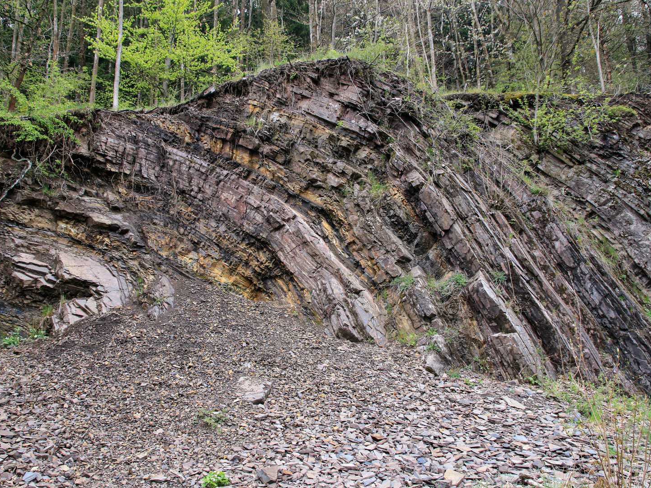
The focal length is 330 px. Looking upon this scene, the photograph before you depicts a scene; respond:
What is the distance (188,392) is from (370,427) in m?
2.79

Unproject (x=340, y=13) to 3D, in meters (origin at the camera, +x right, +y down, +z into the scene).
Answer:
(0.93, -14.78, 21.19)

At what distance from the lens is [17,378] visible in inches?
200

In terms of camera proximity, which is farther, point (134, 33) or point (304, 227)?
point (134, 33)

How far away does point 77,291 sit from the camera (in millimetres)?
7192

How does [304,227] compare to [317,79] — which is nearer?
[304,227]

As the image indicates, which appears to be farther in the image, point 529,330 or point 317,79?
point 317,79

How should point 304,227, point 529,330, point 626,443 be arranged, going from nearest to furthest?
point 626,443 → point 529,330 → point 304,227

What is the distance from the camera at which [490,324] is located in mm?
6439

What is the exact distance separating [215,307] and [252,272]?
1.36 metres

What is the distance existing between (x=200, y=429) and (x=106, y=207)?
22.2 feet

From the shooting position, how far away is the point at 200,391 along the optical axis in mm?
5078

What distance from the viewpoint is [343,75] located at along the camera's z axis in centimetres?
1000

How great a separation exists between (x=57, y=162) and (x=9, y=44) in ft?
42.5

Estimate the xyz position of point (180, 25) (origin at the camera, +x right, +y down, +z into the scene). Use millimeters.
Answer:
(-5844, -8814, 13207)

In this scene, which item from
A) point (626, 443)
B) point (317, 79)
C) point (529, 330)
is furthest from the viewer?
point (317, 79)

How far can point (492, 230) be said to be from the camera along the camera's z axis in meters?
7.57

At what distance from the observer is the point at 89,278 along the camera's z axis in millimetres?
7282

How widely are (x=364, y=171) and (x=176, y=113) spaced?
6.12m

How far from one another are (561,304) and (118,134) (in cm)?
1157

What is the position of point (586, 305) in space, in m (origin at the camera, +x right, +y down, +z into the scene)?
(5.51, 1.30, 7.11)

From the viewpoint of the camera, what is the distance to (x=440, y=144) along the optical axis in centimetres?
952

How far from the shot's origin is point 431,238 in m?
7.99
